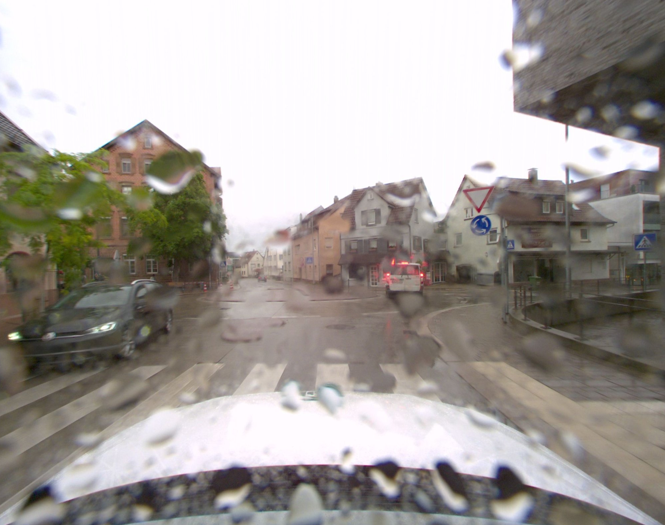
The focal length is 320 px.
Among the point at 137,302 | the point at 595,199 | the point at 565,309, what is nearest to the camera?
the point at 137,302

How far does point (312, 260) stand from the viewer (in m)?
38.2

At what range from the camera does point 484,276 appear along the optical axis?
94.4 ft

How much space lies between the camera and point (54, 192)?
7.78m

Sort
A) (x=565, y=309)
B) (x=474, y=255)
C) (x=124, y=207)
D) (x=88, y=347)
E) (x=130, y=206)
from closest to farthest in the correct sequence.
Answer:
1. (x=88, y=347)
2. (x=130, y=206)
3. (x=124, y=207)
4. (x=565, y=309)
5. (x=474, y=255)

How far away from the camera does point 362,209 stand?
30.5 m

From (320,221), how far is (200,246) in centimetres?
1596

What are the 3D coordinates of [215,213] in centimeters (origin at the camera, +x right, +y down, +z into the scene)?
(-1080, -441, 2881)

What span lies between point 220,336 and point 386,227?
23556 millimetres

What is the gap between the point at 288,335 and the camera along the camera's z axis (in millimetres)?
7440

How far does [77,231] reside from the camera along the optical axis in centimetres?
802

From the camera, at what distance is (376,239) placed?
2990 centimetres

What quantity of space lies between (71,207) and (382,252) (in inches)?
941

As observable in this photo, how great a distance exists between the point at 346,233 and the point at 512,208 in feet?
47.3

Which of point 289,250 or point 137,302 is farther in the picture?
point 289,250

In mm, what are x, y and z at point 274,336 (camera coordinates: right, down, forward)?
(-1354, 1680, 7287)

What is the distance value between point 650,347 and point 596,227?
27.6 metres

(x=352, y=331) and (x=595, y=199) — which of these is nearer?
(x=352, y=331)

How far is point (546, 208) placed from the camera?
3013 centimetres

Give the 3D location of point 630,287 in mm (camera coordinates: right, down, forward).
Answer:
(12462, 1040, 14503)

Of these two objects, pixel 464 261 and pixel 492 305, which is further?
pixel 464 261

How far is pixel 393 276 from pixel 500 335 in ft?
29.6

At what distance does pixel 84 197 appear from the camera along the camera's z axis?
27.0 feet
